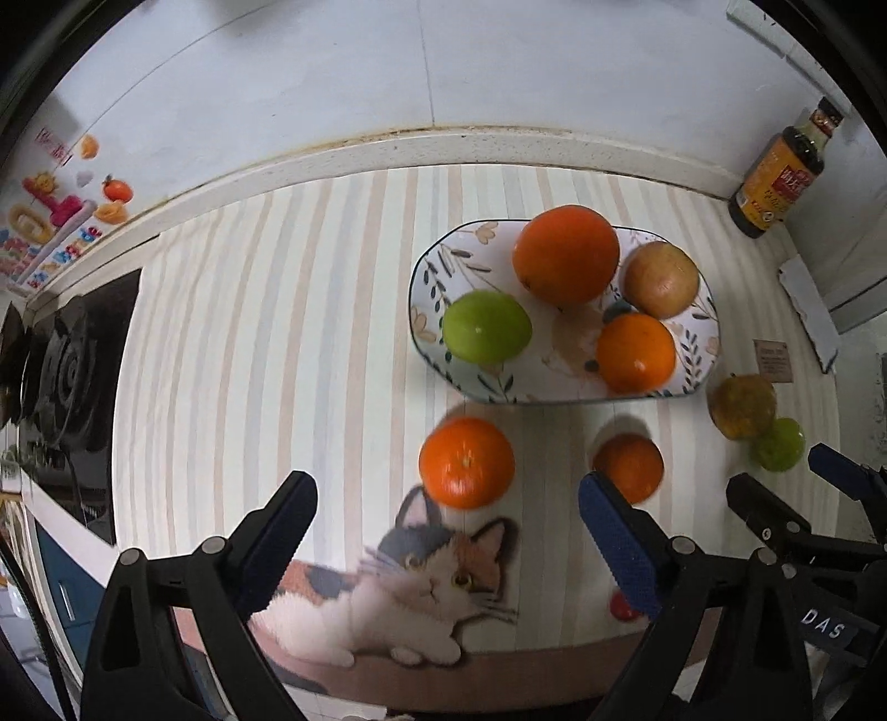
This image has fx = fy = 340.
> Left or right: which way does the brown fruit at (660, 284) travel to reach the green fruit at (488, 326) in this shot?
Left
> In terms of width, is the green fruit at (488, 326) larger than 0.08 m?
No
